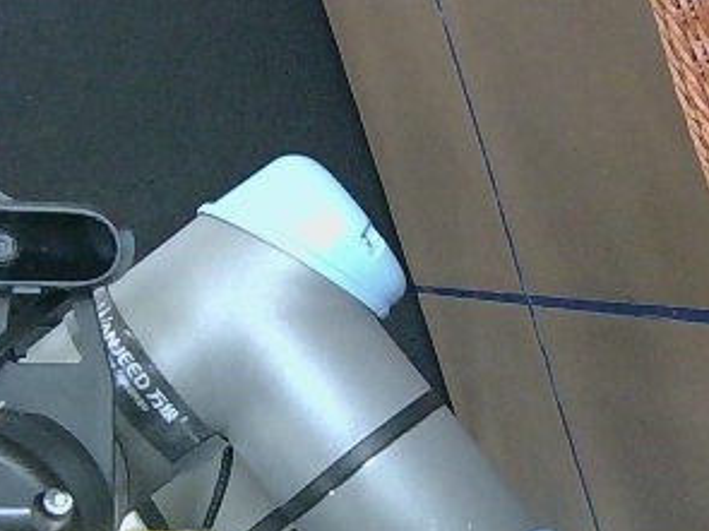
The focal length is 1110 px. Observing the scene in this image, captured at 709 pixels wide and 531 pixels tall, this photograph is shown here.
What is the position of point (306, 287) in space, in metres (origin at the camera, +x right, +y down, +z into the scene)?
(-0.020, 0.009, 0.466)

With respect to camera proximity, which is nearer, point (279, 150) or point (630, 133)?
point (630, 133)

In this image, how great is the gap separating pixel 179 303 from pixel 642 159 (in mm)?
390

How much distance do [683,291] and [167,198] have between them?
798 mm

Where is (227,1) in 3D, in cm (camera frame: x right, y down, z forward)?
(-15.6, -32.2, 139.5)

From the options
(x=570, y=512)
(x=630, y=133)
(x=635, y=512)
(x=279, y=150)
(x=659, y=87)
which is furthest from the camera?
(x=279, y=150)

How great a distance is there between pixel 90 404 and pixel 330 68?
3.629 feet

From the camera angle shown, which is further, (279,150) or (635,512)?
(279,150)

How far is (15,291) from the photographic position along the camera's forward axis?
13.79 inches

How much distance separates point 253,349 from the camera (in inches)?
17.69

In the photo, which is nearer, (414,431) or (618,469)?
(414,431)

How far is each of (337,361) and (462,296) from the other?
0.793 meters

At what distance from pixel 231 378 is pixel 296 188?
0.094 m

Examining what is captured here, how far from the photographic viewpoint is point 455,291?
127.4 cm

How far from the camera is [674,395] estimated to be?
802 mm

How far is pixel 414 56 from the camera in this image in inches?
44.41

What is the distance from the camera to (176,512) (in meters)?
0.491

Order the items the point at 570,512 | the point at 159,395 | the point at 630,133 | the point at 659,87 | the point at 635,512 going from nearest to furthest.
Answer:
the point at 159,395 → the point at 659,87 → the point at 630,133 → the point at 635,512 → the point at 570,512

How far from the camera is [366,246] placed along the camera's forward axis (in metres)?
0.500

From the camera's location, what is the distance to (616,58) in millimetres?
728

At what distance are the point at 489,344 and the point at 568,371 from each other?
0.214 metres

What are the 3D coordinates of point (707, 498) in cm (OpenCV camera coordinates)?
(26.0, 17.1, 80.2)

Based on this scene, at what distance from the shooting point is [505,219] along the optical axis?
1.029 metres
